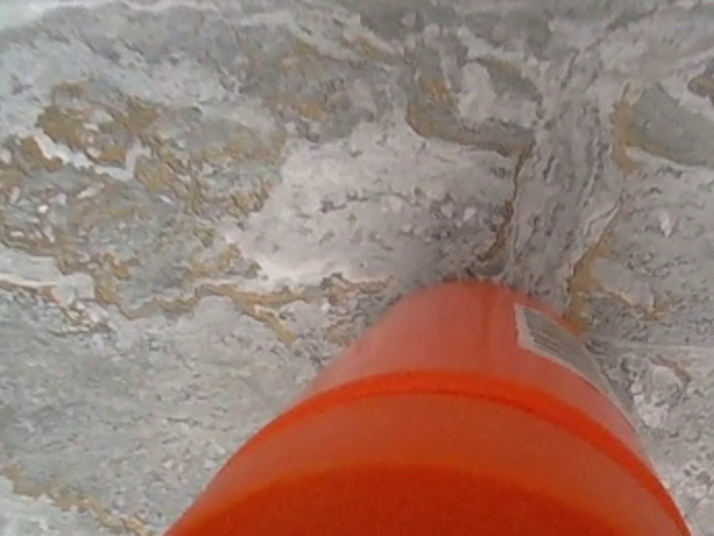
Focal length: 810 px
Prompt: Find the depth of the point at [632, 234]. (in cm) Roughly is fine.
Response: Close to 15 cm.

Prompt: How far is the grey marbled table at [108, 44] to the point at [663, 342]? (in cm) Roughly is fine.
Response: I'd say 13 cm.

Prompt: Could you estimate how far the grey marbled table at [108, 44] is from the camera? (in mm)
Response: Estimated at 169 mm.

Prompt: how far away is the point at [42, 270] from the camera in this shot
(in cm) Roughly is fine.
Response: It's roughly 18 cm from the lens.

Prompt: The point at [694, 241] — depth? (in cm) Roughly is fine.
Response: It's about 15 cm away.

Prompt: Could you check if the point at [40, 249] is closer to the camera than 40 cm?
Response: yes

